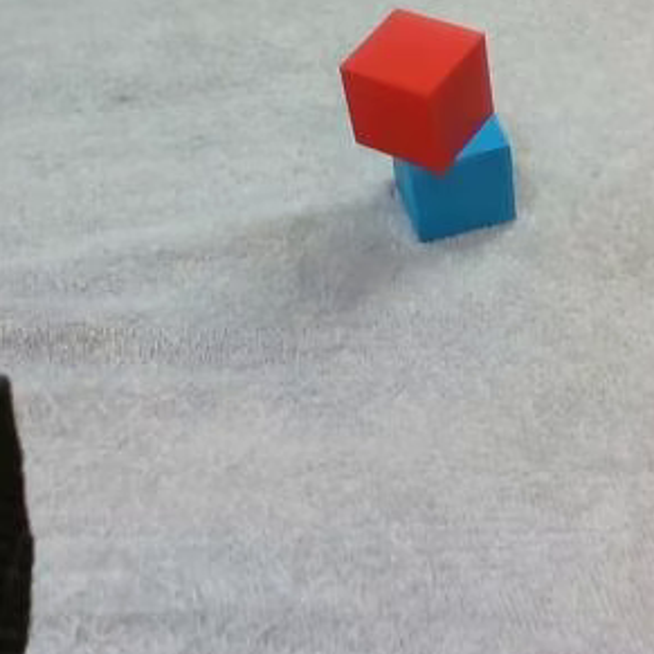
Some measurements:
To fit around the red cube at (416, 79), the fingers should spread 6.0 centimeters.
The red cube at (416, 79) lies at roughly 48.6 centimeters from the camera.
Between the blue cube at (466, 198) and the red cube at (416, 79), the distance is 6.3 centimeters.
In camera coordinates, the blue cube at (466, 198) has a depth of 52.6 centimeters.
